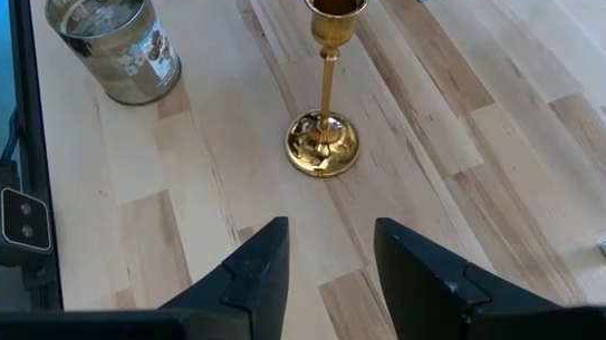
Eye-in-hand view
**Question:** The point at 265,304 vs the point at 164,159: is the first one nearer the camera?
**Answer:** yes

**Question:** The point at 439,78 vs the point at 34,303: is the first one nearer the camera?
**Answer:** no

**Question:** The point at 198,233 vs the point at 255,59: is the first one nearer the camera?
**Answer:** yes

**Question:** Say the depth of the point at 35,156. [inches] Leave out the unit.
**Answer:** 12.6

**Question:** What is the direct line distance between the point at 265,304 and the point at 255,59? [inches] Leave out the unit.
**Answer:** 12.9

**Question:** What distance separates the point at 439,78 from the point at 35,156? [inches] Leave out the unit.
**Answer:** 15.0

